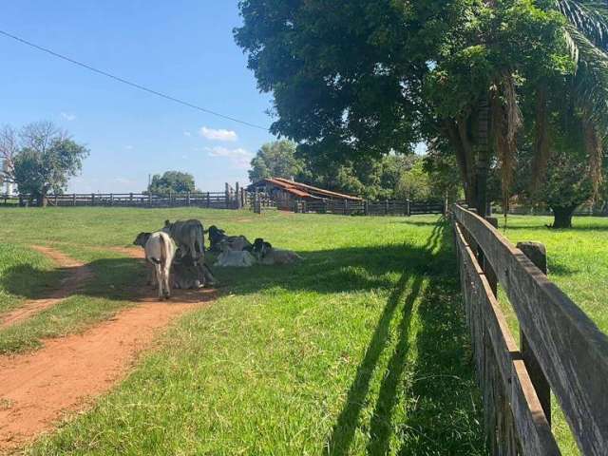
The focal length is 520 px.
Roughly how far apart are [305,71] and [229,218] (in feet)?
71.7

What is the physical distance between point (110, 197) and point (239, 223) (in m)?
25.8

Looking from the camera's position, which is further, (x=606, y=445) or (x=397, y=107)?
(x=397, y=107)

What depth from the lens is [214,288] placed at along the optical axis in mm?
10625

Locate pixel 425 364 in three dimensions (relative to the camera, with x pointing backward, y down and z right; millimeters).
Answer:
(-5078, 1336, 1187)

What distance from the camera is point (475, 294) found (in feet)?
14.6

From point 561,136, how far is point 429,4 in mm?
6027

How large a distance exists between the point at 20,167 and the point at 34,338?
171 feet

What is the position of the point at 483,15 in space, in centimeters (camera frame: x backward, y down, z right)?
(-1063, -436, 367)

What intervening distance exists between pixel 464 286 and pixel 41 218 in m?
27.5

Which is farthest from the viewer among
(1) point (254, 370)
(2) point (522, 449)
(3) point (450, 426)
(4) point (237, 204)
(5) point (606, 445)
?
(4) point (237, 204)

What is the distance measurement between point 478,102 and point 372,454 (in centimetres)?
1024

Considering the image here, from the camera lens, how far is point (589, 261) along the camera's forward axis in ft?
42.5

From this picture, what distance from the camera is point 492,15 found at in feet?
34.4

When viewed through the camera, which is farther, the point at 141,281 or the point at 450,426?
the point at 141,281

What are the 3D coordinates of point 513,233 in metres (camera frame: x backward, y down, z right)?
(-22.03, 0.22, 8.91)

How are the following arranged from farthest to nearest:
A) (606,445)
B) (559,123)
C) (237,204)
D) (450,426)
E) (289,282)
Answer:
(237,204)
(559,123)
(289,282)
(450,426)
(606,445)

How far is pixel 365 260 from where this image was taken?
12008mm

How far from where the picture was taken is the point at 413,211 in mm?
46938

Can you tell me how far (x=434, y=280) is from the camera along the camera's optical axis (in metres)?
9.73

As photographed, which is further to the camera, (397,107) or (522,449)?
(397,107)

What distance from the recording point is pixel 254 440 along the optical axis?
3.57 meters

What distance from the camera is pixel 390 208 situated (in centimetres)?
4622
